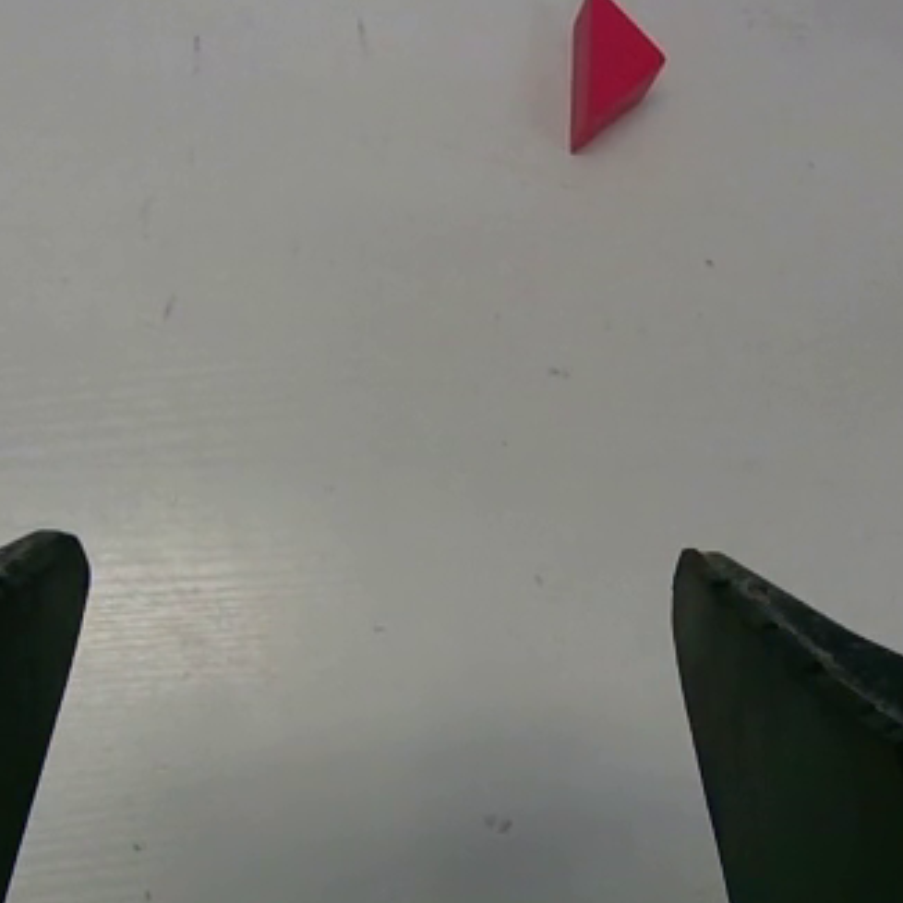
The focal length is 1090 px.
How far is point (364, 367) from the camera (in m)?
0.393
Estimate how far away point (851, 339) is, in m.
0.421
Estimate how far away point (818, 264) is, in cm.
42.7
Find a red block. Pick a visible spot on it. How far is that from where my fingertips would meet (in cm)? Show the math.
Where the fingertips would meet: at (371, 567), depth ≈ 14.9 cm
Red block: at (616, 67), depth ≈ 40.2 cm
Forward = object depth - fingertip depth = 40.2 - 14.9 = 25.3 cm
Right of the fingertips ≈ 8.0 cm
Down from the fingertips ≈ -15.6 cm
Distance = √(forward² + right² + down²) = √(25.3² + 8.0² + (-15.6)²) = 30.8 cm
